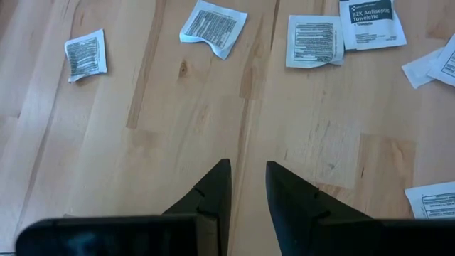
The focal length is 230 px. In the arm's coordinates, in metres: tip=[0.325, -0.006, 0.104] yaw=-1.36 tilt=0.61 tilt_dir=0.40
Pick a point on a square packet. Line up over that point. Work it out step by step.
Square packet: pixel (370, 20)
Spot straight below the gripper: (255, 178)
Offset right in the picture: about 0.109 m
Offset up in the picture: about 0.139 m
Picture right, in the arm's axes = (cos(yaw), sin(yaw)) = (cos(-1.36), sin(-1.36)) = (0.209, -0.978)
Picture up, in the arm's axes = (-sin(yaw), cos(yaw)) = (0.978, 0.209)
Move = offset right * picture right + offset up * picture up = 0.109 * (0.209, -0.978) + 0.139 * (0.978, 0.209) = (0.159, -0.078) m
Target = tip + move = (0.325, -0.006) + (0.159, -0.078) = (0.484, -0.084) m
Distance to move = sqrt(0.159^2 + (-0.078)^2) = 0.177 m
Lined up before the move (within 0.02 m)? 0.177 >= 0.02, so no
